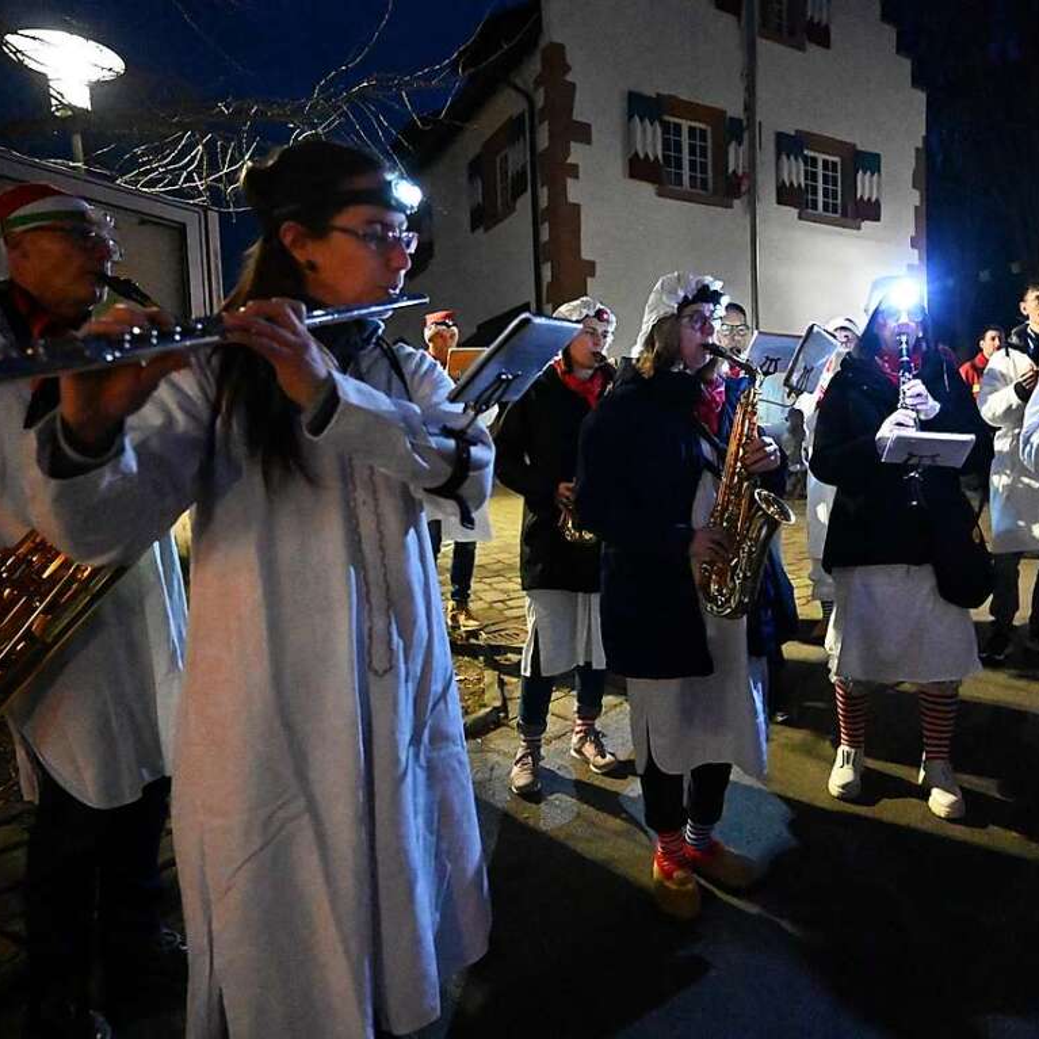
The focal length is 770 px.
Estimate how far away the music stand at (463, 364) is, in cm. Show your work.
Endpoints: (484, 348), (453, 380)
Physical span ≈ 31.9 cm
Apparent span = √((484 - 453)² + (380 - 348)²) = 45 px
Distance = focal length × physical span / apparent span = 770 × 31.9 / 45 = 545.8 cm
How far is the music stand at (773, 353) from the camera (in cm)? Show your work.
Endpoints: (746, 353), (795, 353)
Physical span ≈ 24.6 cm
Apparent span = 795 - 746 = 49 px
Distance = focal length × physical span / apparent span = 770 × 24.6 / 49 = 386.6 cm
